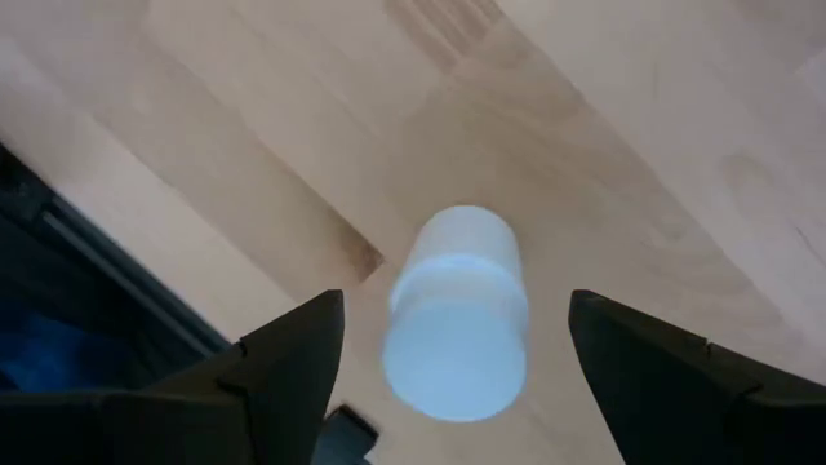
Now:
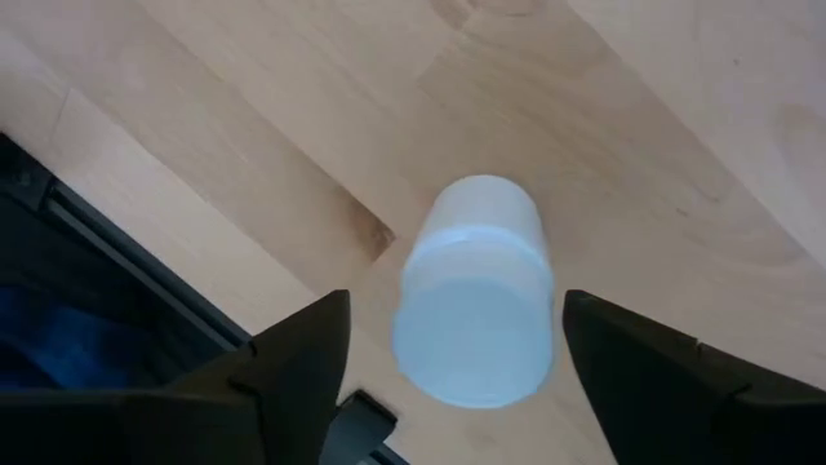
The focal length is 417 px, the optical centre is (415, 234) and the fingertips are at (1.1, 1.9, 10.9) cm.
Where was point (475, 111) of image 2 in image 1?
[461, 147]
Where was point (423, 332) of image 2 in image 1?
[412, 349]
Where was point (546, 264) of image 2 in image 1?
[522, 289]
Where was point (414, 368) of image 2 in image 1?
[401, 381]
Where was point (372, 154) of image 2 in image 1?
[364, 181]
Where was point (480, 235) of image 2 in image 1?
[465, 263]
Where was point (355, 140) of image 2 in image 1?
[349, 167]
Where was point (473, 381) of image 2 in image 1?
[454, 393]
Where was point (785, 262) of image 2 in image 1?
[735, 292]
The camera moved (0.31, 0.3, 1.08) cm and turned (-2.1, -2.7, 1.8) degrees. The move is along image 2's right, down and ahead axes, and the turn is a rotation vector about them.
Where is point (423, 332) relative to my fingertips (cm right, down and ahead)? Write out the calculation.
Match in image 1: (412, 349)
Lens distortion: small
Without the rotation = (412, 349) rotated by (2.1, 2.7, -1.8) degrees = (435, 333)
Parallax in x = 435 - 423 = 12 px
Pixels from centre = 435 - 415 = 20 px
Depth = (focal length × move right - pixels from centre × move ahead) / parallax = (417 × 0.31 - 20 × 1.08) / 12 = (129.27 - 21.6) / 12 = 107.67 / 12 = 9.0 cm
Right of the camera = (x - centre x) × depth / focal length = (423 - 415) × 9.0 / 417 = 0.2 cm
Down from the camera = (y - centre y) × depth / focal length = (332 - 234) × 9.0 / 417 = 2.1 cm
Offset = (right, down, depth) - fingertips = (0.2, 2.1, 9.0) - (1.1, 1.9, 10.9) = (-0.9, 0.2, -1.9) cm
Is that point where the fingertips would close? yes
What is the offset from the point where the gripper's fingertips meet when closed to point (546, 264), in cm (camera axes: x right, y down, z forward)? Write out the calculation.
Match in image 1: (522, 289)
Lens distortion: small
Without the rotation = (522, 289) rotated by (2.1, 2.7, -1.8) degrees = (544, 270)
Parallax in y = 270 - 264 = 6 px, too small to triangulate
Estimated depth ≈ 10.4 cm
Right of the camera = (x - centre x) × depth / focal length = (546 - 415) × 10.4 / 417 = 3.3 cm
Down from the camera = (y - centre y) × depth / focal length = (264 - 234) × 10.4 / 417 = 0.7 cm
Offset = (right, down, depth) - fingertips = (3.3, 0.7, 10.4) - (1.1, 1.9, 10.9) = (2.2, -1.2, -0.5) cm
Is that point where the fingertips would close? maybe
